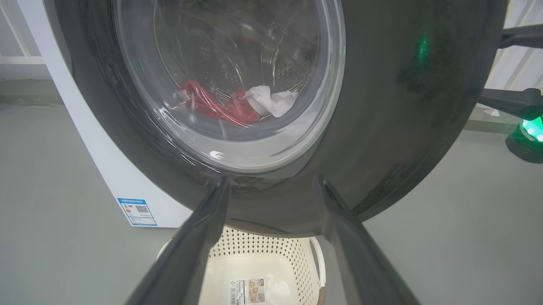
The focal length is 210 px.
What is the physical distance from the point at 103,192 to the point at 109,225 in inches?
6.14

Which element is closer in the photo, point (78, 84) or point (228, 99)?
point (78, 84)

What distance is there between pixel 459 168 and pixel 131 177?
4.152 ft

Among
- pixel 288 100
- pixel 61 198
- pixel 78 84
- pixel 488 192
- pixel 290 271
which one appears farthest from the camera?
pixel 488 192

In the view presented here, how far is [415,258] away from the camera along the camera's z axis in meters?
0.569

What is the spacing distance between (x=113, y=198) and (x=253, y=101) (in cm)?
57.9

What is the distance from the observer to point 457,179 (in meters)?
0.862

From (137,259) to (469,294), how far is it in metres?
0.844

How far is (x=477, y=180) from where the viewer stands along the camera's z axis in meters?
0.867

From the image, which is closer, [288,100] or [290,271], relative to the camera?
[288,100]

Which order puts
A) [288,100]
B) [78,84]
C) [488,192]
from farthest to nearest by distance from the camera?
[488,192] > [288,100] > [78,84]

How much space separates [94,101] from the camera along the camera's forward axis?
30.2 centimetres

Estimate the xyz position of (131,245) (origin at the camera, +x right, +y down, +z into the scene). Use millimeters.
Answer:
(-374, 215, 542)

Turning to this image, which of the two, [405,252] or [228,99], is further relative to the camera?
[405,252]

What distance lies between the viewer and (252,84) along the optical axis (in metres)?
0.410

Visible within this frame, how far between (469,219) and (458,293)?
0.317 metres

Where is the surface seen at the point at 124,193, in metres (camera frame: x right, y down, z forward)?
(-0.346, 0.068, 0.476)

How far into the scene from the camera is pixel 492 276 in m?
0.534

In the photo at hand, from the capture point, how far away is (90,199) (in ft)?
2.123

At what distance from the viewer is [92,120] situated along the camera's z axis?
357 millimetres

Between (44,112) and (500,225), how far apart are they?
2.115m

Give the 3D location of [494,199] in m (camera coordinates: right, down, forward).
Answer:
(0.872, 0.138, 0.777)

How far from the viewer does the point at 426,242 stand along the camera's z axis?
61.0 centimetres
